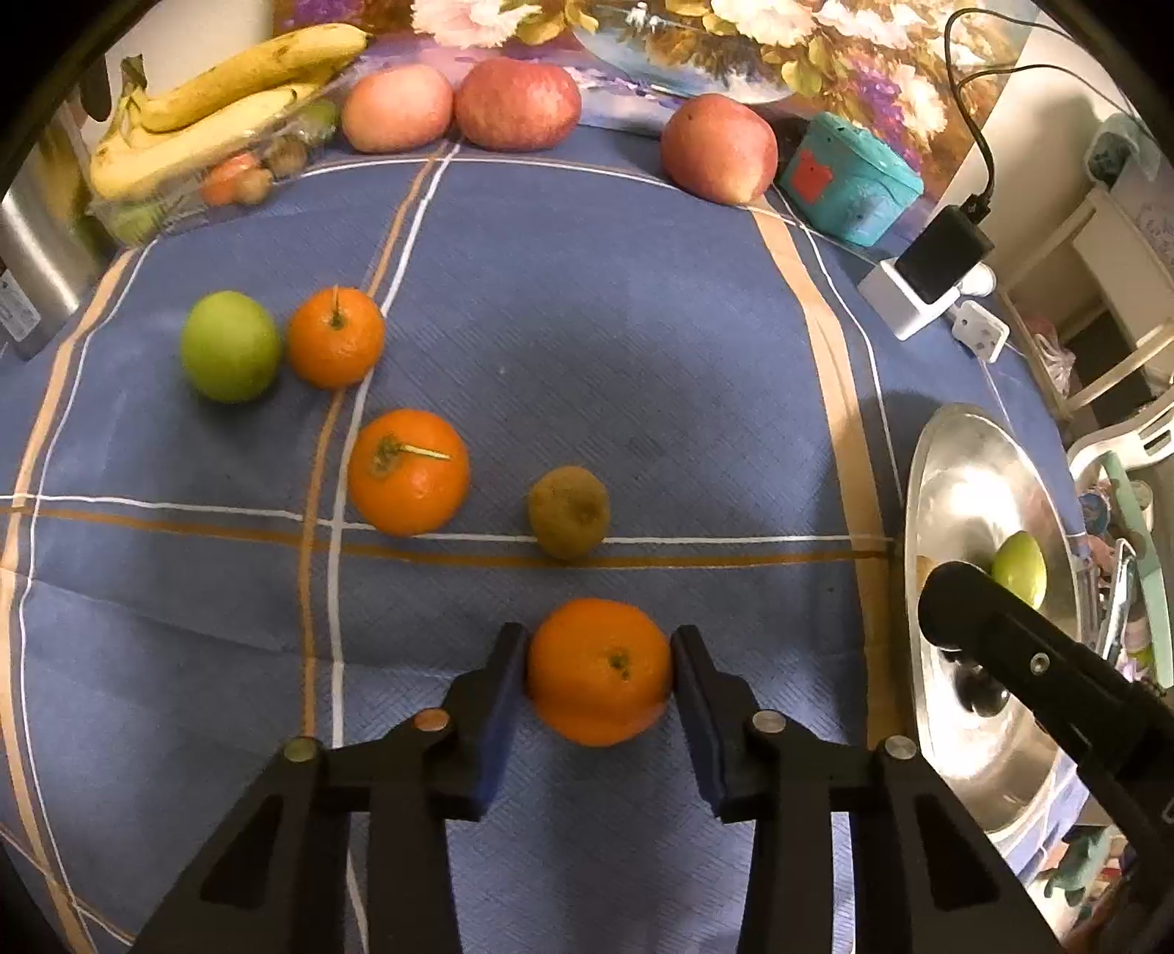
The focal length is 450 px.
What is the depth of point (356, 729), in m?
0.110
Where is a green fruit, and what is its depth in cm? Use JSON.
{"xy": [230, 343], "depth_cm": 10.8}
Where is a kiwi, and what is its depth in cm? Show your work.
Pixel: (569, 508)
Opposite edges: (540, 479), (597, 544)
Apparent span = sqrt((597 - 540)^2 + (544 - 479)^2) = 86 px
Physical span ≈ 2.5 cm
Depth = focal length * physical span / apparent span = 450 * 2.5 / 86 = 13.1 cm
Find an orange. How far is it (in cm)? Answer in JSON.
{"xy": [601, 664], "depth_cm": 10.3}
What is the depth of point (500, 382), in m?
0.155
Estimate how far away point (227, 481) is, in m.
0.120
